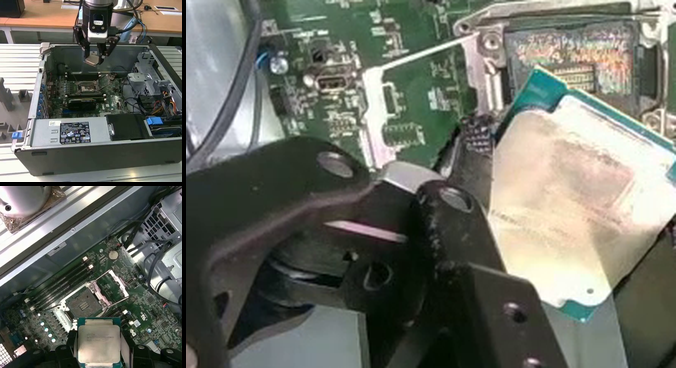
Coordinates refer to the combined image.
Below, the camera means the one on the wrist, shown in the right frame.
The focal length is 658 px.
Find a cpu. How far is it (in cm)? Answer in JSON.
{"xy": [575, 206], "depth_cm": 14.5}
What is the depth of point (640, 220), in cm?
14.7
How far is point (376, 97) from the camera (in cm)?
25.8
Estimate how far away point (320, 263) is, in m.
0.102
